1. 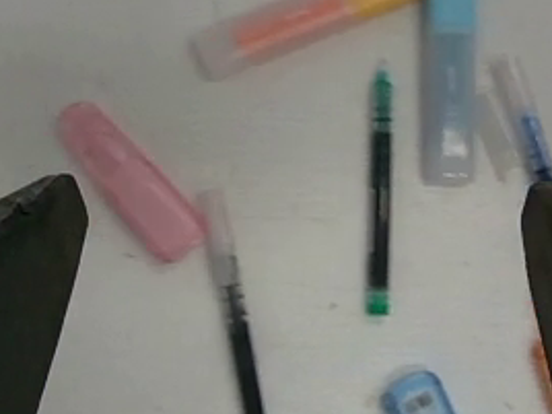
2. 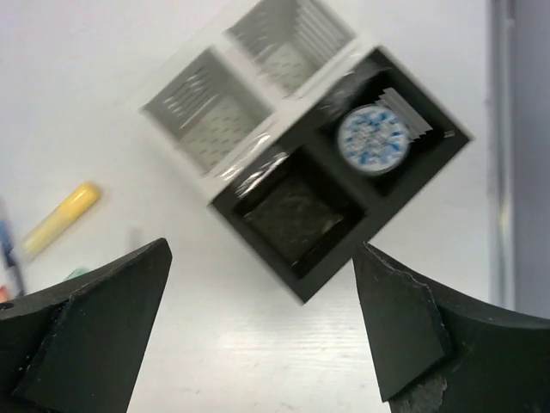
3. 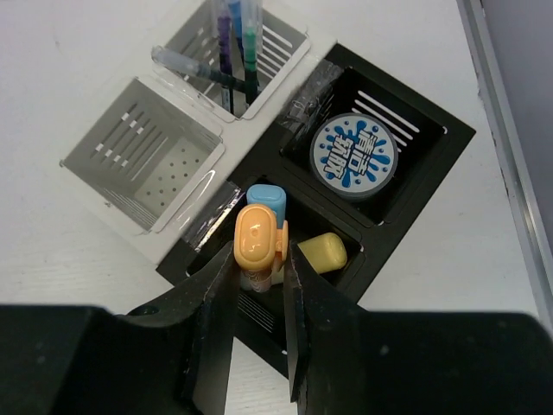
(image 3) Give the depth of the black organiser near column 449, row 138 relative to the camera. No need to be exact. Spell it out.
twenty-one centimetres
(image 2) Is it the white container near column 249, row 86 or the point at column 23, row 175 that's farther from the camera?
the point at column 23, row 175
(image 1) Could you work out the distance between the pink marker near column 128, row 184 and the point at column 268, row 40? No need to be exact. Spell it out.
nine centimetres
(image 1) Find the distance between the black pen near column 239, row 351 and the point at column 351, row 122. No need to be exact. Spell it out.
twelve centimetres
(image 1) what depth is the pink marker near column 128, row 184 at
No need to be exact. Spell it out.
thirty-seven centimetres
